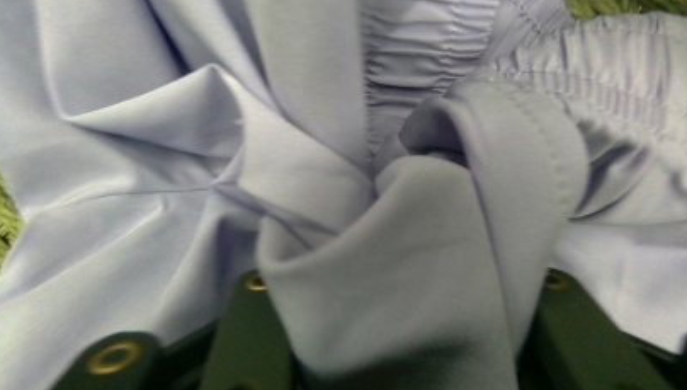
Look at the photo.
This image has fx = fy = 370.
Input: What's the distance to pixel x=317, y=89 from the camera position, in cm? Answer in JSON.
Output: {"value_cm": 8.8}
Input: Is it more than 10 cm from the camera to pixel x=344, y=329? Answer in JSON.
Output: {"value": false}
Input: Could you estimate how far pixel x=529, y=140 is from the camera, in cm? Answer in JSON.
Output: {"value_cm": 7.2}
Input: Compared with pixel x=113, y=179, is pixel x=555, y=174 closer to the camera? Answer in JSON.
Output: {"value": true}
Input: Estimate the distance from the camera to pixel x=90, y=223. (Unit: cm) Answer in JSON.
Output: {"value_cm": 9.4}
Input: distance camera pixel x=116, y=200
(Unit: cm) Answer in JSON.
Output: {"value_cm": 9.6}
